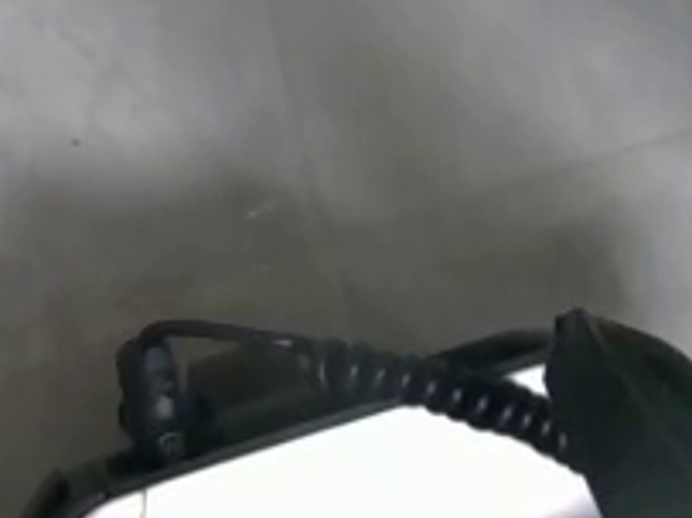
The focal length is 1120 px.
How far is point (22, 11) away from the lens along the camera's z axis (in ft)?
1.98

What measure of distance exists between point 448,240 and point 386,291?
48mm

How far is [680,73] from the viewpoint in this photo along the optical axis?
0.75 metres

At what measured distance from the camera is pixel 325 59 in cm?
67.0

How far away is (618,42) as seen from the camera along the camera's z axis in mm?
734

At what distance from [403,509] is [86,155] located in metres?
0.27

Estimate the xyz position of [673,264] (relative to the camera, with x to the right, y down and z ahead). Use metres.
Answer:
(0.196, 0.007, 0.771)

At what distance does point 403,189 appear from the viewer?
69.8 cm

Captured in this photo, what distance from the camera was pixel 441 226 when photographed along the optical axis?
710 millimetres

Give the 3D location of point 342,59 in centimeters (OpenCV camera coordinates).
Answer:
(-0.6, -11.3, 67.4)

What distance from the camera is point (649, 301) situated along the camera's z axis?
76.7 cm

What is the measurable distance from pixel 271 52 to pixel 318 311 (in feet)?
0.50

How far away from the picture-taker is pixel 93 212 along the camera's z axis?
62.6cm

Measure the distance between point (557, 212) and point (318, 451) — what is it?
0.33m

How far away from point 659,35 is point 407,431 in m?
0.37

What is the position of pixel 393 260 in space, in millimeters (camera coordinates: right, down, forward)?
(25, 2, 701)

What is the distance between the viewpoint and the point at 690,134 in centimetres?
76.2
